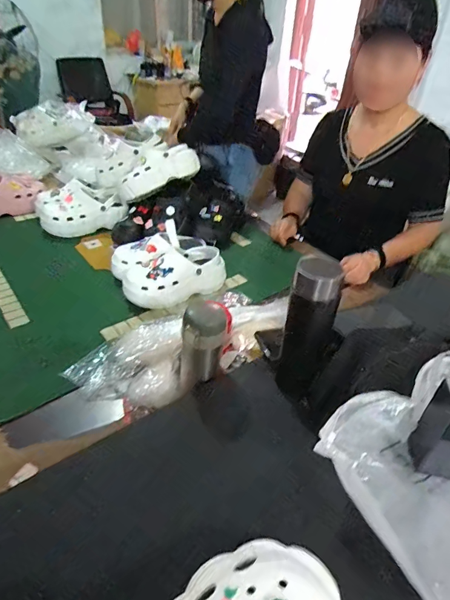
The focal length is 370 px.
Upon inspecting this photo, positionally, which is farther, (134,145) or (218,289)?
(134,145)

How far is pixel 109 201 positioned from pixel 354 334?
83.4 cm

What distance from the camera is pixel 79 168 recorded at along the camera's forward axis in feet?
4.801

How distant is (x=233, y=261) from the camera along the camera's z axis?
3.592ft

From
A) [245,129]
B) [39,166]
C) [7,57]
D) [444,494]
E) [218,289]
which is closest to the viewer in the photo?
[444,494]

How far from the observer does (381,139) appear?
105.9 centimetres

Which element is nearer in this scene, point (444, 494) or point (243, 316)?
point (444, 494)

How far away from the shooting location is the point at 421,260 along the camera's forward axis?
1253 millimetres

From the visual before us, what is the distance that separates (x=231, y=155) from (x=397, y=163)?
593mm

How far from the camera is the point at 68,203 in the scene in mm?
1053

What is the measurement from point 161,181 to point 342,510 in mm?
923

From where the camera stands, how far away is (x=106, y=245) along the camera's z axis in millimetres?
1063

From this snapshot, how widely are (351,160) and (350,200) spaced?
111 millimetres

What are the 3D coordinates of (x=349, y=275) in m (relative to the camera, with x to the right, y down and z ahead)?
(0.316, -0.061, 0.948)

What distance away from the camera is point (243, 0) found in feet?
3.954

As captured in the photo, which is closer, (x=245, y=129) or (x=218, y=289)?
(x=218, y=289)

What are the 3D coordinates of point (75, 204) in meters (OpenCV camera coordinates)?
(-0.427, -0.271, 1.054)

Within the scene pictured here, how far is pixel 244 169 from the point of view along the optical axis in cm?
144.1

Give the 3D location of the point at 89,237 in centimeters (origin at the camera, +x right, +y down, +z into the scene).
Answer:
(-39.1, -18.0, 106.9)

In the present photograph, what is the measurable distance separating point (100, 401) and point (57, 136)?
1.191 meters

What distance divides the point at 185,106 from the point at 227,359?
117.6cm

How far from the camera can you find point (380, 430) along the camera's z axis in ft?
1.520

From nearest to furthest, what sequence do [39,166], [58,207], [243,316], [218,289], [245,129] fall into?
[243,316] → [218,289] → [58,207] → [39,166] → [245,129]
